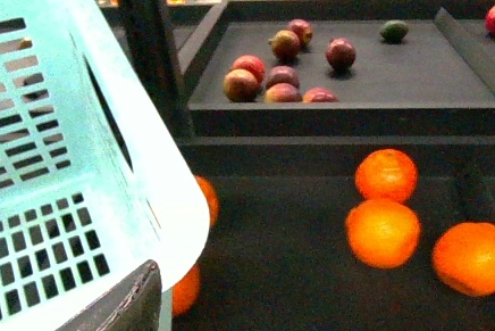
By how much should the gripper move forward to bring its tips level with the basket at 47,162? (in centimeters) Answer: 29.0
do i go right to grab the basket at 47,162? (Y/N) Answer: N.
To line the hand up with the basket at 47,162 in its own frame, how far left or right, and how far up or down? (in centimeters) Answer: 25.1 left, then 12.5 down
